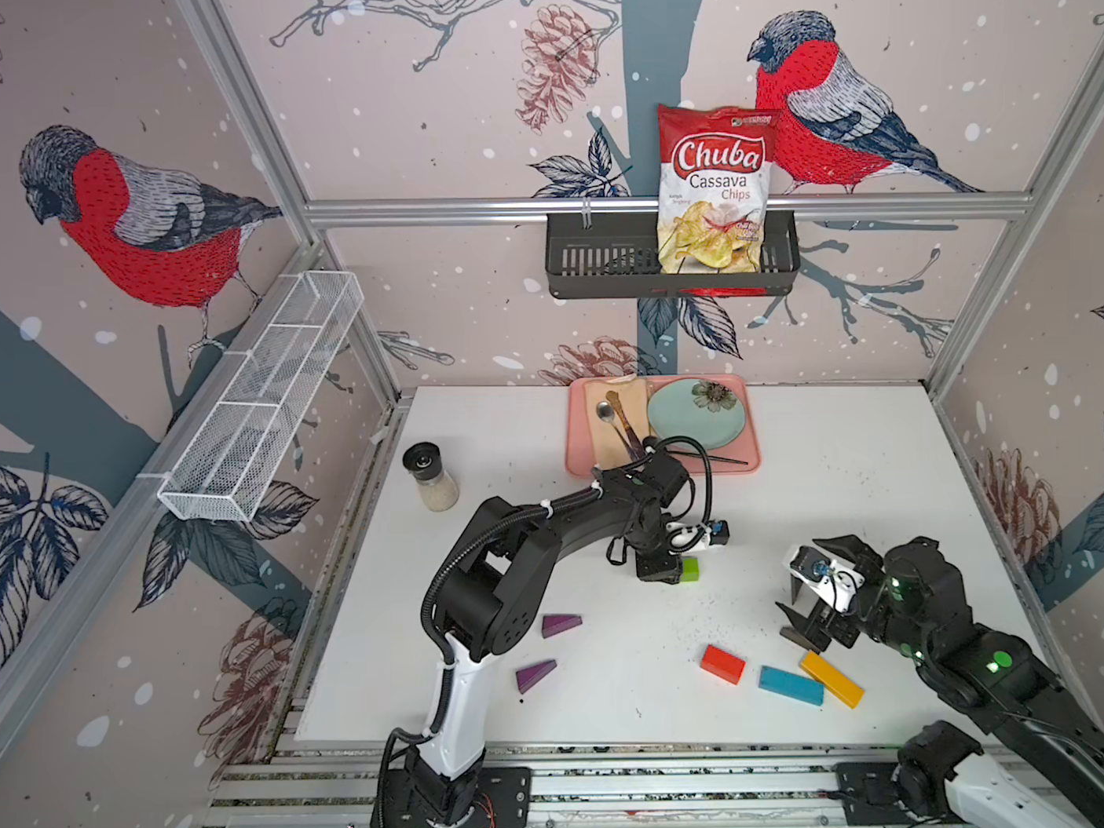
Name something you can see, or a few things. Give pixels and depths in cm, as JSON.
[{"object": "teal rectangular block", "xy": [804, 689], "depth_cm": 83.5}, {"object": "Chuba cassava chips bag", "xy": [713, 185], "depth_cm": 85.3}, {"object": "silver spoon", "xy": [604, 409], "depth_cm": 116.9}, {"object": "glass shaker black lid", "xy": [436, 490], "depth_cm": 101.1}]
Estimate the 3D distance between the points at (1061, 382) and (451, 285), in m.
1.07
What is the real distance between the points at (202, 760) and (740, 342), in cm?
110.1
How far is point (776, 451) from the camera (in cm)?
112.4
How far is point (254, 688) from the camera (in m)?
0.84
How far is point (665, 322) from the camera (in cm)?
116.0
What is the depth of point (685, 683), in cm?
84.4
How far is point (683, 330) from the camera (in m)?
1.18
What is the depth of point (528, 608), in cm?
55.2
